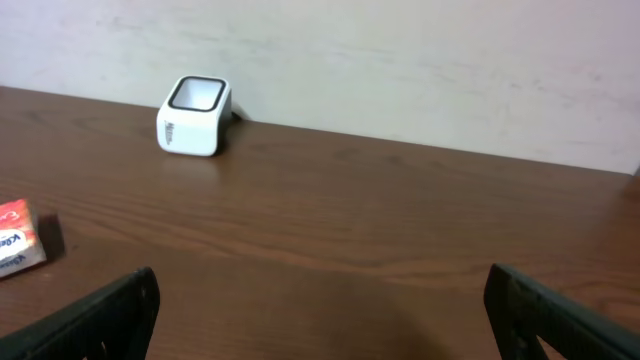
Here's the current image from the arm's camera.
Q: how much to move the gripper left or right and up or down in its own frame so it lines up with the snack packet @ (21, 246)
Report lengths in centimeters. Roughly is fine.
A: left by 25, then down by 9
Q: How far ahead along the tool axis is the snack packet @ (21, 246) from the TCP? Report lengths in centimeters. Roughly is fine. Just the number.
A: 14
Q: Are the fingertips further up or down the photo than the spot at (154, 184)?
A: down
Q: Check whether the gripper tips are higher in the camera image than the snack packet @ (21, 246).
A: no
